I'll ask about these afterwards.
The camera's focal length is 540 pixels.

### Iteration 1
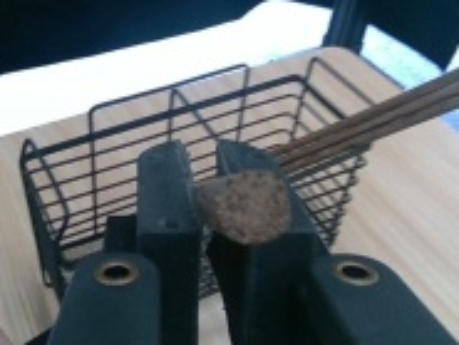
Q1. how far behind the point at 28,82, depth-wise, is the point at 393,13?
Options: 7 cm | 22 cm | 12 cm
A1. 22 cm

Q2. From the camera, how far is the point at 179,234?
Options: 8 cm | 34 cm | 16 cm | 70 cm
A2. 8 cm

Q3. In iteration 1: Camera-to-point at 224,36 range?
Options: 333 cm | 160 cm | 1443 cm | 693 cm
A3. 160 cm


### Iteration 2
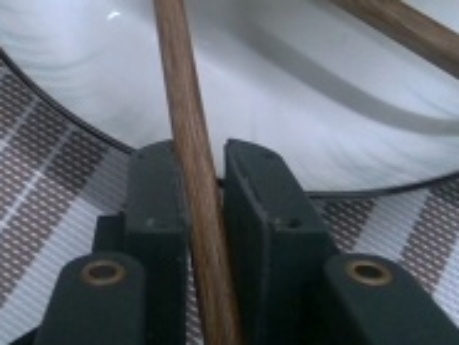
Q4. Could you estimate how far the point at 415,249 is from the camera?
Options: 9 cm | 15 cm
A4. 15 cm

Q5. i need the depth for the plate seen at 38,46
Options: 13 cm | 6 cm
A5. 13 cm


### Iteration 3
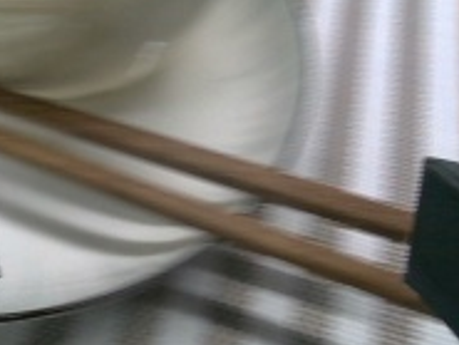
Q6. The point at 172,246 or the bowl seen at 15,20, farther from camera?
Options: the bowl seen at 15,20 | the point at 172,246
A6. the point at 172,246


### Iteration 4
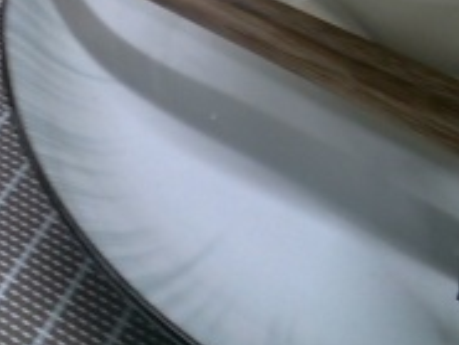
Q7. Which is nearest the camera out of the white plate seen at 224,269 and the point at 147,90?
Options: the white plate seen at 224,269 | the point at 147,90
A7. the white plate seen at 224,269

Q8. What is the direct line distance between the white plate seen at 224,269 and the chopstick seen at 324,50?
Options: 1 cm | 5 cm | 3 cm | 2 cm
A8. 5 cm

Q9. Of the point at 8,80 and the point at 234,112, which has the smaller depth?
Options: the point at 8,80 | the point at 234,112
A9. the point at 8,80

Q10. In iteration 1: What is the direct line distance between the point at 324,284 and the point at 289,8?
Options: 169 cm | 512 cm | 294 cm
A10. 169 cm

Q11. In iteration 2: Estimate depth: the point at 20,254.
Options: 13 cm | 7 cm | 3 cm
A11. 13 cm

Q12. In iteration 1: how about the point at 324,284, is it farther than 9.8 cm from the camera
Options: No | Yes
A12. No

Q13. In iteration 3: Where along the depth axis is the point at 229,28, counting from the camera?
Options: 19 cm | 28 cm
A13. 19 cm

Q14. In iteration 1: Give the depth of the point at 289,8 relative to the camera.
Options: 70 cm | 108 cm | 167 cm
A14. 167 cm

